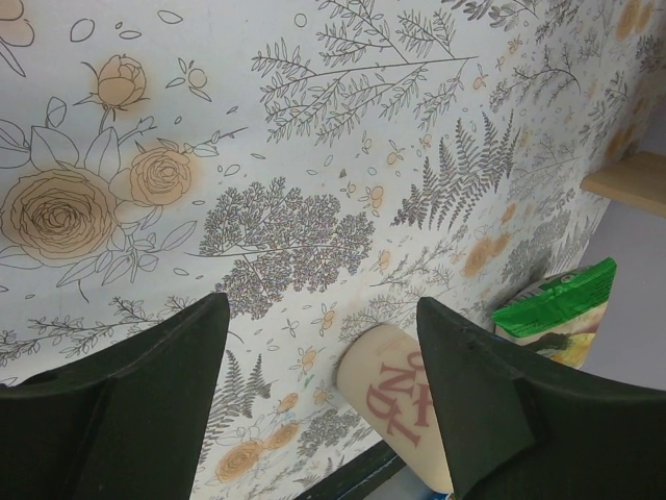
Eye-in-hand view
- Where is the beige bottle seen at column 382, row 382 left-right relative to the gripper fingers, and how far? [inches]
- right 1.7 in
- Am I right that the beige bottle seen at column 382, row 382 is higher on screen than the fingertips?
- no
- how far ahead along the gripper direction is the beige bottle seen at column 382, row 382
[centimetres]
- 4.0 cm
